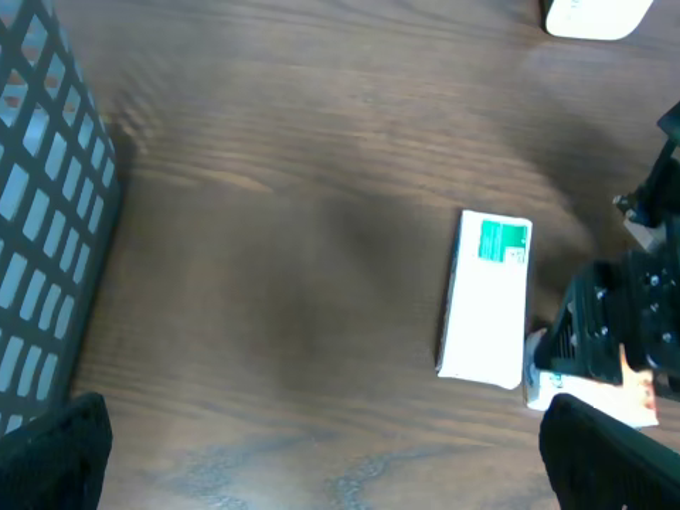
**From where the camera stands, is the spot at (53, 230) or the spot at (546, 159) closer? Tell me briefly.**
The spot at (53, 230), I think.

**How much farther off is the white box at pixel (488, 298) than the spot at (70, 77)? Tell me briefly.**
I'd say 6.5 cm.

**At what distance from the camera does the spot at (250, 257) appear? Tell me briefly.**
I'd estimate 34.9 cm.

